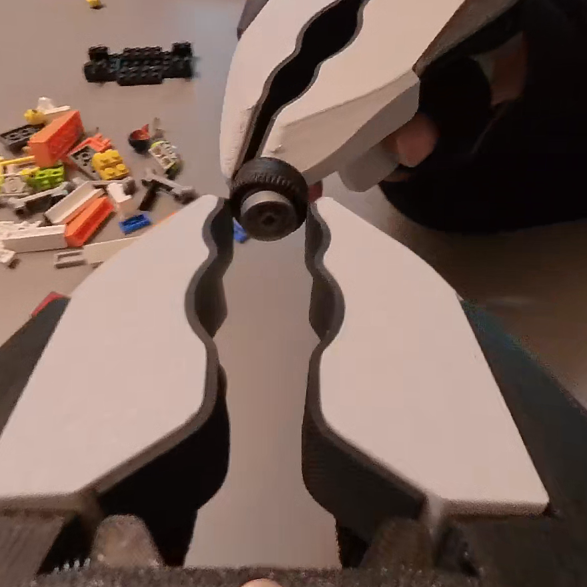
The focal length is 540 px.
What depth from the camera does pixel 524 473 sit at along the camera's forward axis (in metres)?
0.070

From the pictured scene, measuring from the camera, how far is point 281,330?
0.840 ft

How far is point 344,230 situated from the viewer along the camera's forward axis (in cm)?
11.3

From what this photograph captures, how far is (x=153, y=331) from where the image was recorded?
0.086m

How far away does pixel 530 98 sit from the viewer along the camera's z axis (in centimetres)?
24.8

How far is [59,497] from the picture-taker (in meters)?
0.064

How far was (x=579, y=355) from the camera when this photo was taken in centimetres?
25.2

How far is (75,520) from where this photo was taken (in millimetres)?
63

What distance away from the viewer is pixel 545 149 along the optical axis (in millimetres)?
280
